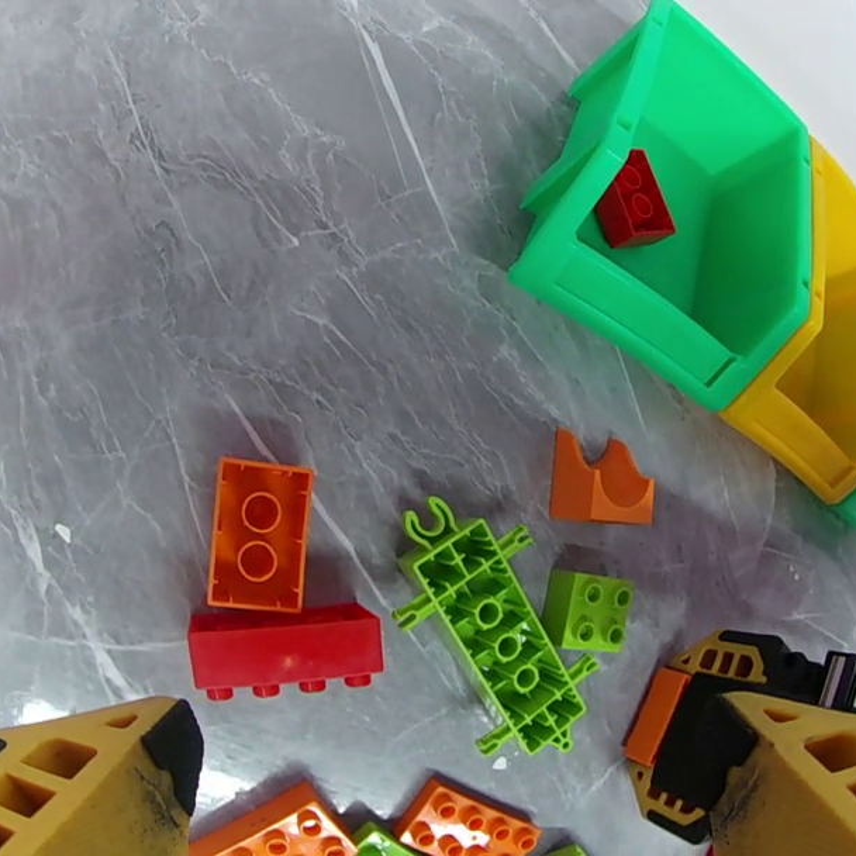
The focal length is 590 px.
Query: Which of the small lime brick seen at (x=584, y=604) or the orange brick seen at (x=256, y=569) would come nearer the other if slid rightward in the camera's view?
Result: the orange brick
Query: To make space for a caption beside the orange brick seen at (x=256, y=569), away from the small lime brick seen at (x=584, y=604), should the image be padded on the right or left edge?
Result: left
